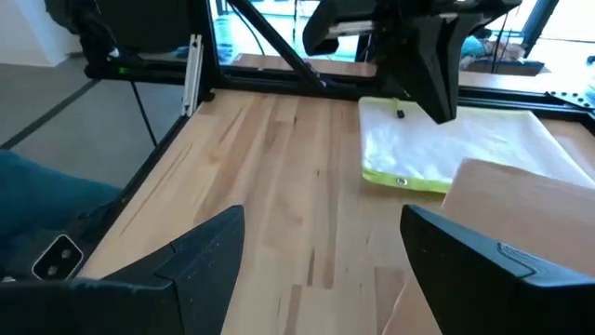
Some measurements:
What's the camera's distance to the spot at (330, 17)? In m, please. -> 0.191 metres.
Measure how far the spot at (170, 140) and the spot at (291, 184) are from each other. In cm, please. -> 21.8 centimetres or so.
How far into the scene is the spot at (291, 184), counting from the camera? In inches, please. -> Close to 16.7 inches.
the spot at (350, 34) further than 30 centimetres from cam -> no
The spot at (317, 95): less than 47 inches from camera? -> yes
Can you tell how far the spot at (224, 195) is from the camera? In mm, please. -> Its depth is about 405 millimetres.
